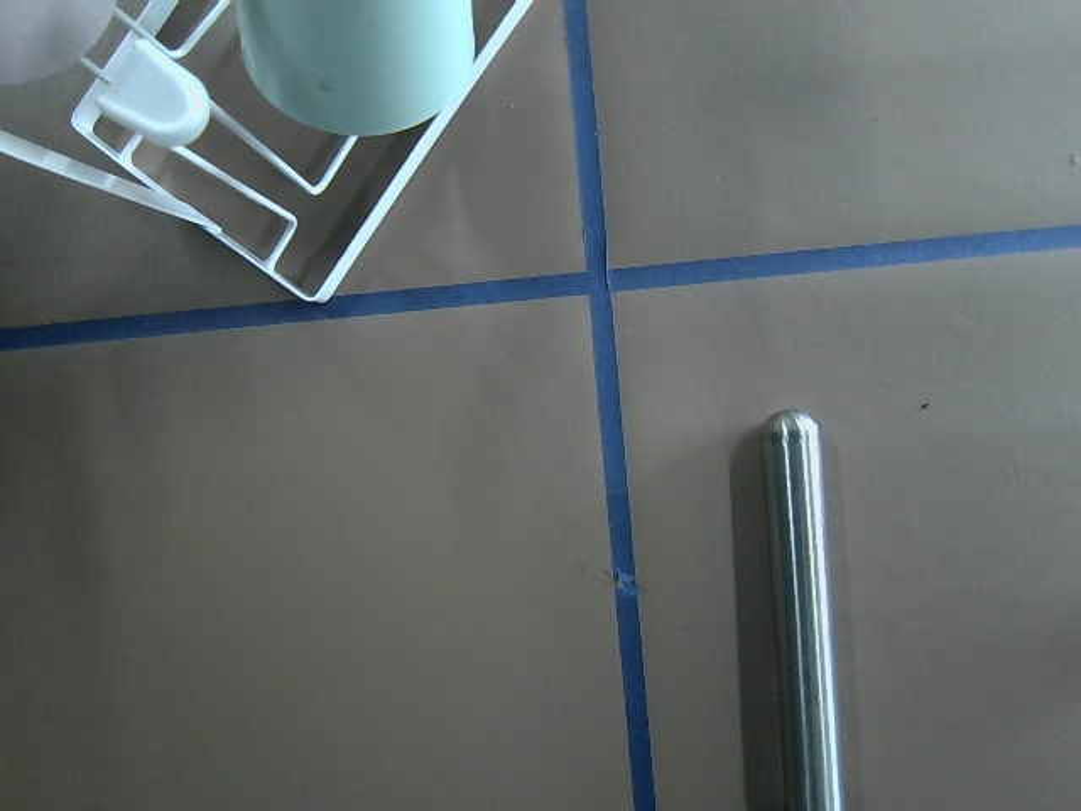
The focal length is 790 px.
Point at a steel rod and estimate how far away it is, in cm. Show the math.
Position in the image: (803, 609)
Edge pixels: (773, 613), (831, 609)
Size in pixels = √((831 − 773)² + (613 − 609)²) = 58 px
Real size ≈ 2.4 cm
Distance from the camera = focal length × real size ÷ size in pixels = 790 × 2.4 ÷ 58 = 32.7 cm
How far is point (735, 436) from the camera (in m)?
0.348
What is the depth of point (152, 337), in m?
0.354
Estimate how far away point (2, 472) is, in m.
0.360
